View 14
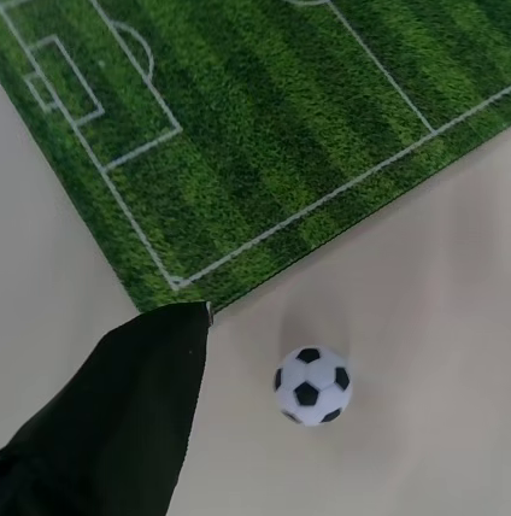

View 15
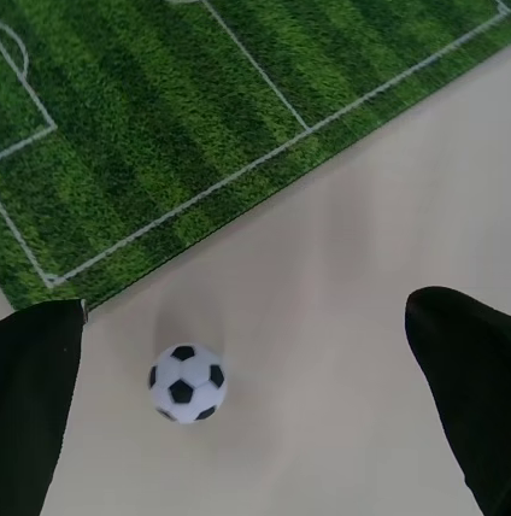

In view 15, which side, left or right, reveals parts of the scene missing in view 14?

right

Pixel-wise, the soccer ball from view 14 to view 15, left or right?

left

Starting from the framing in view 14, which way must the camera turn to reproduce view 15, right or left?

right

